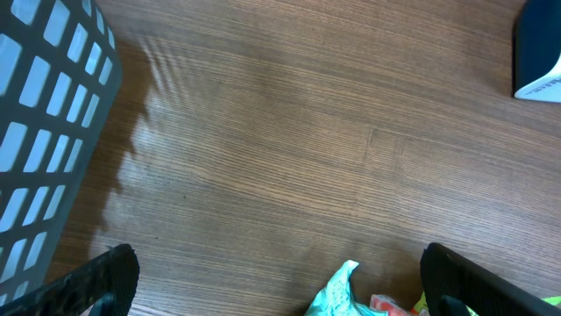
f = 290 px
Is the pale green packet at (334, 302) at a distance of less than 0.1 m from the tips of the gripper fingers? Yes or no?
no
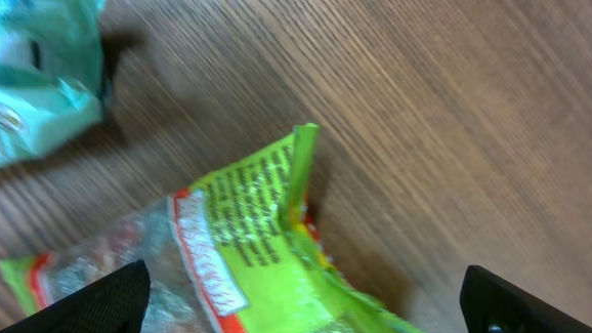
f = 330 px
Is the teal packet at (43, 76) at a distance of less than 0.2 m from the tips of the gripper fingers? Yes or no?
yes
